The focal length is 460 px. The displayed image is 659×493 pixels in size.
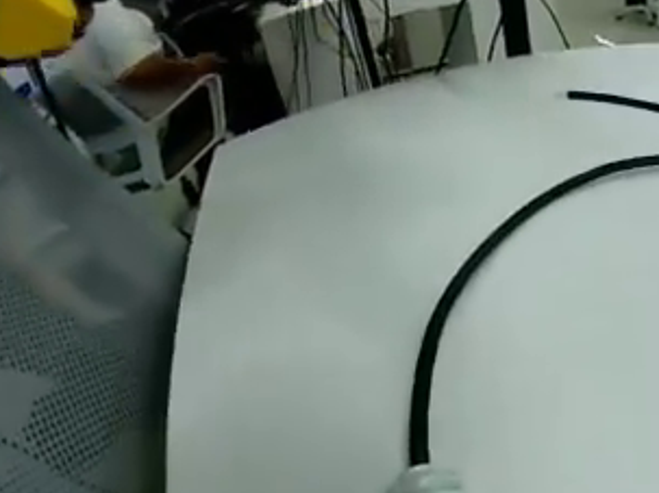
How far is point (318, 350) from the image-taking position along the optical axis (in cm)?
19.0

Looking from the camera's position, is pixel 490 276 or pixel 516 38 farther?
pixel 516 38

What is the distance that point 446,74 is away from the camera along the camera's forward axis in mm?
436

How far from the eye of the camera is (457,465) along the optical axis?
12.9 cm

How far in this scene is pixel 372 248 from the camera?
0.768ft

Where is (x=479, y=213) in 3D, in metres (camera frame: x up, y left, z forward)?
(0.018, -0.077, 0.231)

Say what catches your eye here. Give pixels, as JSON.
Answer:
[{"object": "cable", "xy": [423, 361]}]

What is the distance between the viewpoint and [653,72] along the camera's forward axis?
34.8 centimetres

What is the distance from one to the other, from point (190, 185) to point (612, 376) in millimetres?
1980

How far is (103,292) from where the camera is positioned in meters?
0.238

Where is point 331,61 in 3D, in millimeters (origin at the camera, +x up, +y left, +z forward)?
(674, 28, 1587)

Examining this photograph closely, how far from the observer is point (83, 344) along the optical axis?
0.208m

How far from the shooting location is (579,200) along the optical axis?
215 millimetres

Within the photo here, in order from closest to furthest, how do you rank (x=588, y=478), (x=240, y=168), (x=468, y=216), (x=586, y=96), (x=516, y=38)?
(x=588, y=478), (x=468, y=216), (x=586, y=96), (x=240, y=168), (x=516, y=38)

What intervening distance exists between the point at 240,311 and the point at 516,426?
14.8 centimetres

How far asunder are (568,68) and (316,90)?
1358 mm

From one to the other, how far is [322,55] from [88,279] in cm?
151.4

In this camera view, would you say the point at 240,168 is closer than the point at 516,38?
Yes
